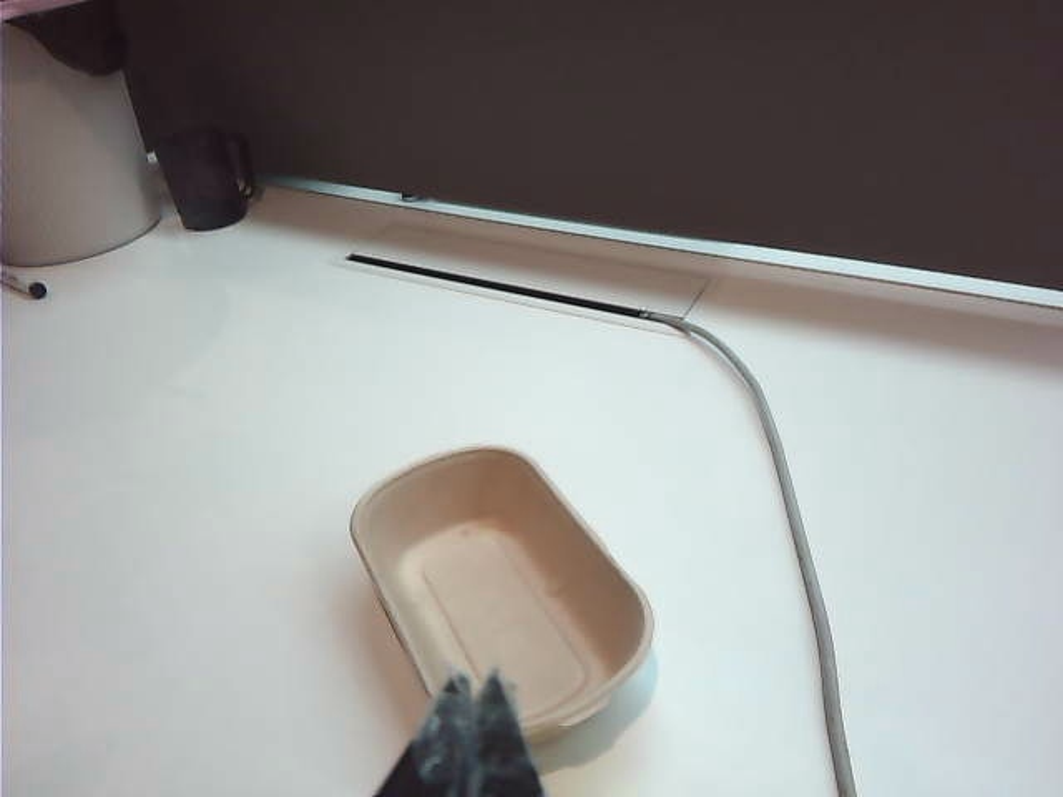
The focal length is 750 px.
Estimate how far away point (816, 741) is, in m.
0.35
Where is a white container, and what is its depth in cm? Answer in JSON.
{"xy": [67, 158], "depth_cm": 79.2}
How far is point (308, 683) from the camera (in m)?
0.40
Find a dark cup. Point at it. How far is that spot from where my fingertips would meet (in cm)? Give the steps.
Where the fingertips would meet: at (470, 690), depth ≈ 9.6 cm
Dark cup: at (205, 176), depth ≈ 85.6 cm
Ahead = object depth - fingertip depth = 85.6 - 9.6 = 76.0 cm
Right of the fingertips ≈ -37.0 cm
Down from the fingertips ≈ -28.5 cm
Distance = √(ahead² + right² + down²) = √(76.0² + (-37.0)² + (-28.5)²) = 89.2 cm
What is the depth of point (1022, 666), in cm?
37.5
